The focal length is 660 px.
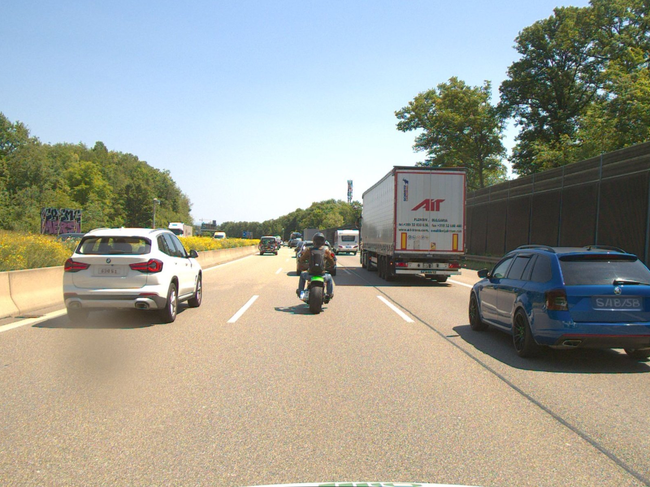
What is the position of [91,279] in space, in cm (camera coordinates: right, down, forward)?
(-371, 54, 1050)

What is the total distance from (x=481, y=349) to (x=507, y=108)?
67.1m

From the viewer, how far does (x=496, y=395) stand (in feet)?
21.5

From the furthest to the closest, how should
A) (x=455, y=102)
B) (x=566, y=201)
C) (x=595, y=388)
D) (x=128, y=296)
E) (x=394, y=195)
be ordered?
(x=455, y=102), (x=566, y=201), (x=394, y=195), (x=128, y=296), (x=595, y=388)

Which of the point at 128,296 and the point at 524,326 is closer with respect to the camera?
the point at 524,326

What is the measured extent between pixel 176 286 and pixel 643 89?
146 feet

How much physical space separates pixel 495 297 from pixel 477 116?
226 feet

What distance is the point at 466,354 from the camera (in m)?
9.14

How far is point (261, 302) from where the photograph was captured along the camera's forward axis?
16.2 metres

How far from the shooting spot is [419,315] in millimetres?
13502

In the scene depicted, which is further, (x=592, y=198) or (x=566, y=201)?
(x=566, y=201)

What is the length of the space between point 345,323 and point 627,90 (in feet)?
145

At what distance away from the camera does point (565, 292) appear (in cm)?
778

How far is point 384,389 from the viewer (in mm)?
6723

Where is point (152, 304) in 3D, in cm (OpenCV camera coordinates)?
(-277, 94, 1063)

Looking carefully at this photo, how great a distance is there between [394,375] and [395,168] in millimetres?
15753

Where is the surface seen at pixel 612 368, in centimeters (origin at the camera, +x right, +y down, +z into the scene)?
(360, 149, 816)

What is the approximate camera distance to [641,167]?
23626 millimetres

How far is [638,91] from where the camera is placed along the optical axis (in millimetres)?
47143

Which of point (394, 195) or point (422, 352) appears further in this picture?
point (394, 195)

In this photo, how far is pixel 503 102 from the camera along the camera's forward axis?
2895 inches

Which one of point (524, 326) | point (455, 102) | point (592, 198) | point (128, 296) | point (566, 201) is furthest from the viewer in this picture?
point (455, 102)

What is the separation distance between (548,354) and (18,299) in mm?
10238
